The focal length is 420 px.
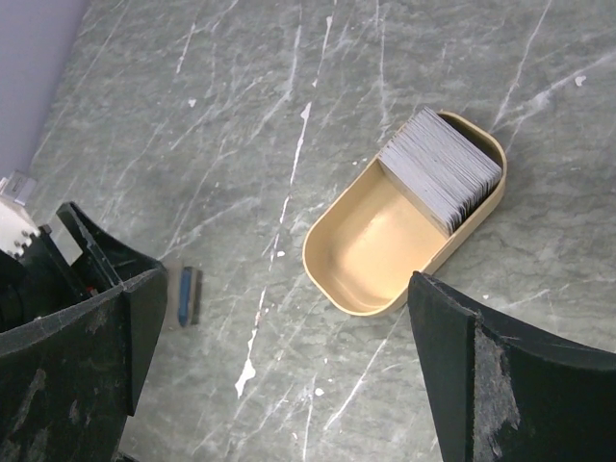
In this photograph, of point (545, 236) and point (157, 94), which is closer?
point (545, 236)

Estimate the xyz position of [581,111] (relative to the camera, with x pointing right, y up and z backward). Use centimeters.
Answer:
(23.4, 10.2, -35.6)

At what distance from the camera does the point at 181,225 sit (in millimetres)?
512

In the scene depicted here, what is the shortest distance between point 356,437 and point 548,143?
0.305 metres

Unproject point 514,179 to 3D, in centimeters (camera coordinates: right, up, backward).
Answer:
(18.0, 4.5, -36.5)

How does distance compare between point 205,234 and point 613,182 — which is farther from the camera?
point 205,234

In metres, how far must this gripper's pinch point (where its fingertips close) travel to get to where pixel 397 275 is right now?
0.250

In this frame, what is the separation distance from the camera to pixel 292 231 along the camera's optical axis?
44.5cm

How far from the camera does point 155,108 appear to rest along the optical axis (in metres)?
0.588

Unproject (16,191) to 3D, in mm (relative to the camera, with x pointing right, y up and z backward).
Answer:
(-285, 39, -400)

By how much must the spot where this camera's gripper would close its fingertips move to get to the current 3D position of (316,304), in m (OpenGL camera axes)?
(0.016, -0.055, -0.264)

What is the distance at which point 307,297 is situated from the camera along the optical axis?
419 millimetres

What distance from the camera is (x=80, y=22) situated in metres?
0.753

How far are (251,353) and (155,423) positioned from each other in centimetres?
14.4

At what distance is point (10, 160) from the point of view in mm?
680

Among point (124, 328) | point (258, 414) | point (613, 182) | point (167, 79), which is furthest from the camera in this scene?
point (167, 79)

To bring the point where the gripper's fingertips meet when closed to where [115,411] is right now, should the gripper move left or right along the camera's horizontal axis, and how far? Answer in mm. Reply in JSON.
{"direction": "left", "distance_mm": 44}

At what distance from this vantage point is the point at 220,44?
1.848 feet

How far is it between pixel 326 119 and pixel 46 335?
0.407 meters

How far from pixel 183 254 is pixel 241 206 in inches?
3.69

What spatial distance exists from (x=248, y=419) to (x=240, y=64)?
42.4 centimetres

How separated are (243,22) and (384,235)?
0.361 meters

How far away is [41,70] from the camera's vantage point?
70.8 centimetres

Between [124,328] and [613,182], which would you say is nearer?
[124,328]

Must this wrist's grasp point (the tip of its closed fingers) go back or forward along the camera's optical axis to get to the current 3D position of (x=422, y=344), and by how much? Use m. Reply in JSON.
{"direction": "back", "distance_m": 0.018}

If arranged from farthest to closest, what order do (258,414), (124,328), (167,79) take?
(167,79), (258,414), (124,328)

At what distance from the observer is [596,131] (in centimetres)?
34.7
